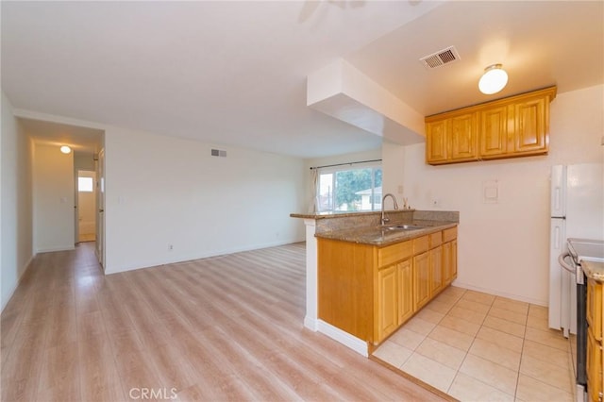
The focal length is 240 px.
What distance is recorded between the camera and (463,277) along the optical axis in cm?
334

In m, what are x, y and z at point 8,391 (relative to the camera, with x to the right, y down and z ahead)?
(-1.86, 1.20, 1.53)

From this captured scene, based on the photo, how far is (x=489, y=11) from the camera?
1.53 meters

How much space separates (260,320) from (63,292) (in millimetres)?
2807

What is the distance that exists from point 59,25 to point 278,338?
2893mm

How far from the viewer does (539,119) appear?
2562mm

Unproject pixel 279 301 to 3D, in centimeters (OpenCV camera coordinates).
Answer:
(-27, 121, 292)

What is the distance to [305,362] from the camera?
5.98ft

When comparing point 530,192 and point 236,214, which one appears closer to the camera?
point 530,192

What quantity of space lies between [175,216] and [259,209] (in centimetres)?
197

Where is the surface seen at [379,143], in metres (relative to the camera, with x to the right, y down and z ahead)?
(1.66, -1.22, 5.18)

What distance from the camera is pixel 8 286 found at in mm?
2938

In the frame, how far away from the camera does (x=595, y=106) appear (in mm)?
2529

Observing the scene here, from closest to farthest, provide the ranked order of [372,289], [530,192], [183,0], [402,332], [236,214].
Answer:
1. [183,0]
2. [372,289]
3. [402,332]
4. [530,192]
5. [236,214]

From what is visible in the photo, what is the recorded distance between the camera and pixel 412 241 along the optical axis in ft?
7.53

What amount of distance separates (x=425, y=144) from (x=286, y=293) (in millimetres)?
2941

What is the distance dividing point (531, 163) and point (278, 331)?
11.2 feet

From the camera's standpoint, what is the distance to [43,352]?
192 cm

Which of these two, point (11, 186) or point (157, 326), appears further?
point (11, 186)

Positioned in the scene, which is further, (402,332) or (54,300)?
(54,300)

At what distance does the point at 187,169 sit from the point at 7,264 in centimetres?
272

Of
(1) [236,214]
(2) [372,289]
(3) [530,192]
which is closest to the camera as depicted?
(2) [372,289]

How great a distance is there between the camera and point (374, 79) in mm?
2393
